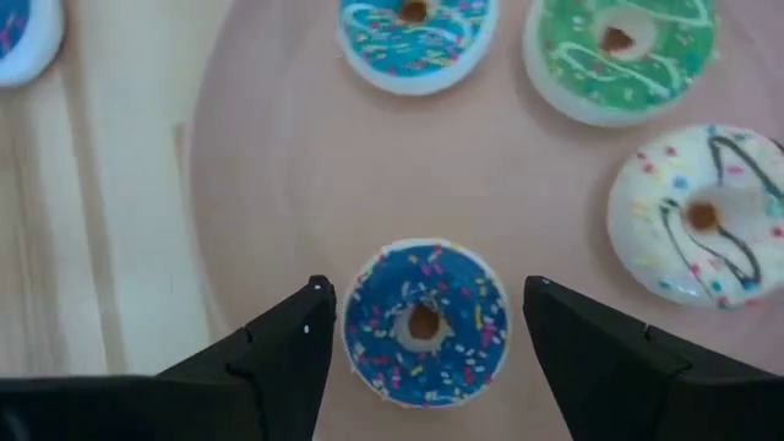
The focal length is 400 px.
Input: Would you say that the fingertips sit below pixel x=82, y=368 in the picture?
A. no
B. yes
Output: A
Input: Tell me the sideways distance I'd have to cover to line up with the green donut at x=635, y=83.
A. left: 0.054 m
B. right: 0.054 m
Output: B
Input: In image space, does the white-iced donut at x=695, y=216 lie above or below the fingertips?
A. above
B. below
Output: A
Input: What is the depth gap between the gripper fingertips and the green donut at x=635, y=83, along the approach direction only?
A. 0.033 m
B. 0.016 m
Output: B
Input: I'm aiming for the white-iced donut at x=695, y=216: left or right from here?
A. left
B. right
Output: B
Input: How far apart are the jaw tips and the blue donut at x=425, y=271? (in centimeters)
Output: 0.6 cm
